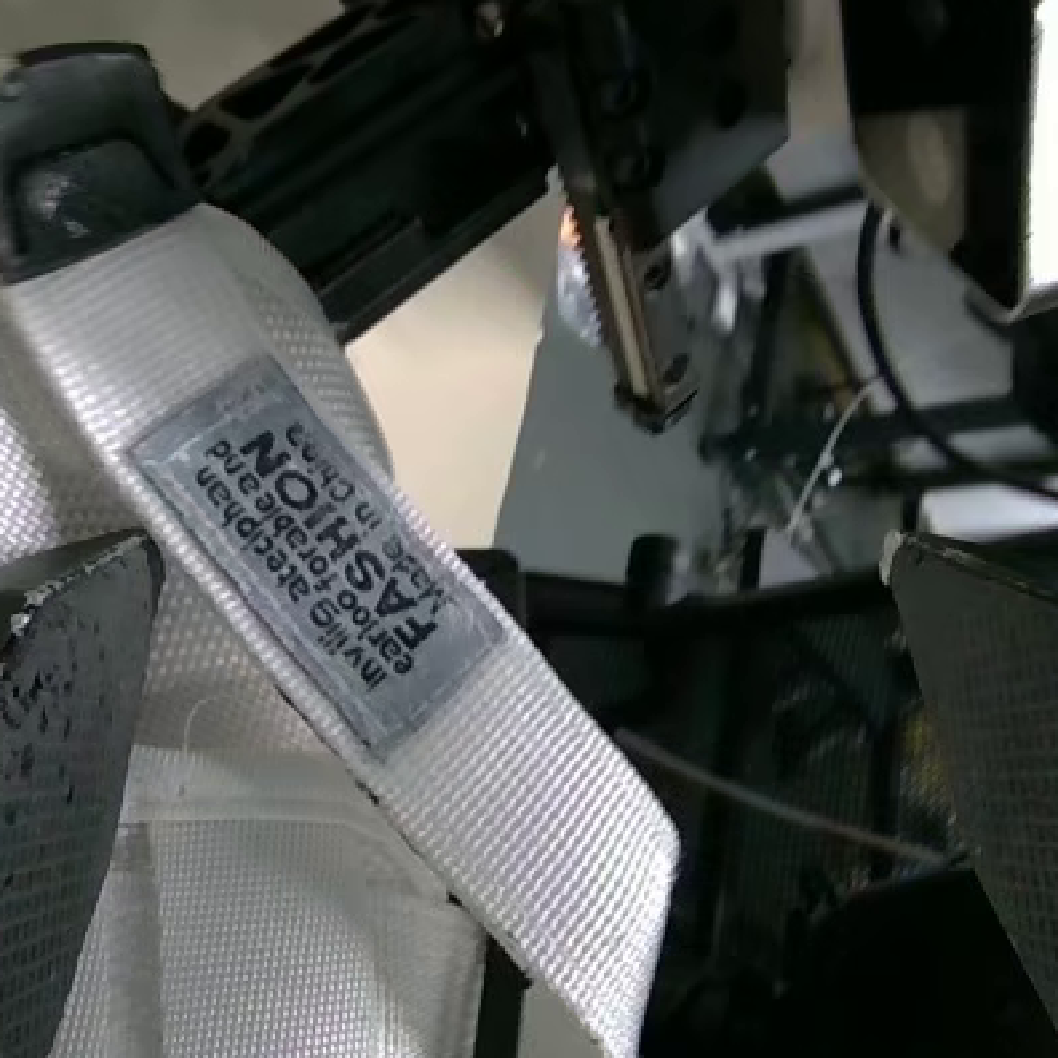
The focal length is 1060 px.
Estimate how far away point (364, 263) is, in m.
0.14
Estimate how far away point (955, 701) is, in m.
0.09
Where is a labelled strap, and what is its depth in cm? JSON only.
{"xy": [354, 623], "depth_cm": 9.8}
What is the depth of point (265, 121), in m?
0.12
